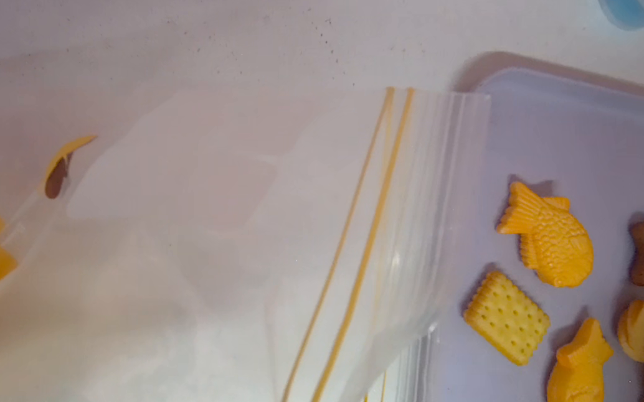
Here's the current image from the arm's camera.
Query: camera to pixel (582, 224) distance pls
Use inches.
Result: 10.8 in
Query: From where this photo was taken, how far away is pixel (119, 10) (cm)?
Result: 19.1 cm
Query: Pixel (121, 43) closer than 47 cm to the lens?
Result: yes
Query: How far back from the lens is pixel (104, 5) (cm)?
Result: 18.9 cm
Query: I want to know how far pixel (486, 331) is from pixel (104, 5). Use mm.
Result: 249 mm
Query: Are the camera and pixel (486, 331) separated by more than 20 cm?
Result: yes
